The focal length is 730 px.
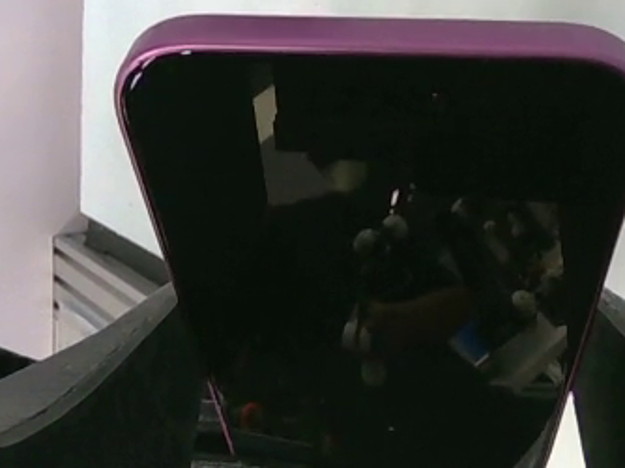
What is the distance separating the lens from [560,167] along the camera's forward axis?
9.8 cm

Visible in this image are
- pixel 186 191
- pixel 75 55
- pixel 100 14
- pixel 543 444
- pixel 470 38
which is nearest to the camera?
pixel 470 38

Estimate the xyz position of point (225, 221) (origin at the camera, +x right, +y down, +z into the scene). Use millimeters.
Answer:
(-13, -2, 117)

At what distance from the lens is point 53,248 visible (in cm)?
78.1

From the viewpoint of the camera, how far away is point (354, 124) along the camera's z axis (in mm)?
100

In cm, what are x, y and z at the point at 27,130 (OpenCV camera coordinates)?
(-27.1, -10.0, 72.9)

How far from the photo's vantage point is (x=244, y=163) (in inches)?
4.24

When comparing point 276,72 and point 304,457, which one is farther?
point 304,457

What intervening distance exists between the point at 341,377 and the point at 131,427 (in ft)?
0.157

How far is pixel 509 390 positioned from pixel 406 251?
0.040 meters

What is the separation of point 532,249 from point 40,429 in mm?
71

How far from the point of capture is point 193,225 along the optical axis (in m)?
0.118

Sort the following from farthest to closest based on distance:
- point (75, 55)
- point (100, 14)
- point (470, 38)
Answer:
point (75, 55) > point (100, 14) > point (470, 38)

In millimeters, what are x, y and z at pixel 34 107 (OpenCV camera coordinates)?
(-264, -121, 728)

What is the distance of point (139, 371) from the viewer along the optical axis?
0.108m

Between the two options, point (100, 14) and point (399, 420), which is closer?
point (399, 420)

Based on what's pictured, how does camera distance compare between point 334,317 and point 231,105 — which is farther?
point 334,317

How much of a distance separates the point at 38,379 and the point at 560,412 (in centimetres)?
9.4

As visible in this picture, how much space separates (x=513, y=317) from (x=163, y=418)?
0.059 metres

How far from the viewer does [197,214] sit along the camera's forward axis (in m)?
0.116

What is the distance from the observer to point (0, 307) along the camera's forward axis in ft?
2.517

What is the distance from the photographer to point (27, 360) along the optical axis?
7.60 inches

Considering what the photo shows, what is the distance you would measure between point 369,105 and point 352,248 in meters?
0.028
